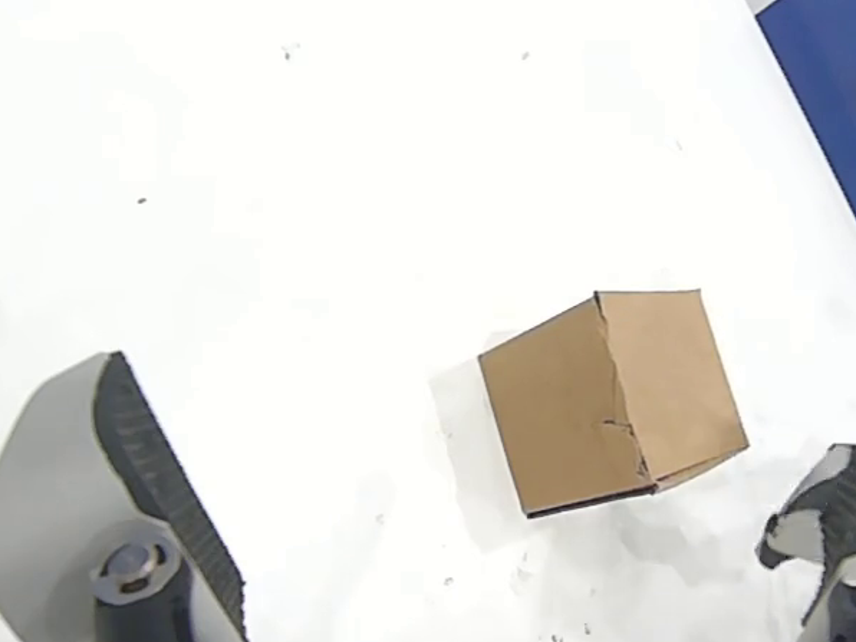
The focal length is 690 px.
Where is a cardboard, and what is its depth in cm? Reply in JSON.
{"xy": [612, 398], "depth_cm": 28.5}
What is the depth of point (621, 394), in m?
0.28
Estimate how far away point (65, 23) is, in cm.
25.3
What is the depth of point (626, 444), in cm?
28.2
